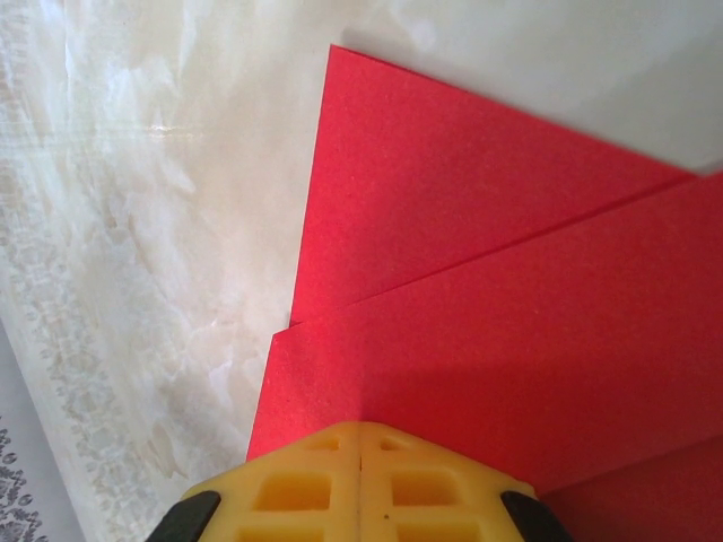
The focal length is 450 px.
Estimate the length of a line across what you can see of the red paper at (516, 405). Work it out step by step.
Physical span ≈ 3.5 cm
Endpoints: (467, 264), (547, 491)
Apparent span = √((547 − 467)² + (491 − 264)²) = 241 px
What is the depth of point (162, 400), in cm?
18.4
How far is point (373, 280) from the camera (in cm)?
7.6
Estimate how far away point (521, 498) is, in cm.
6.1
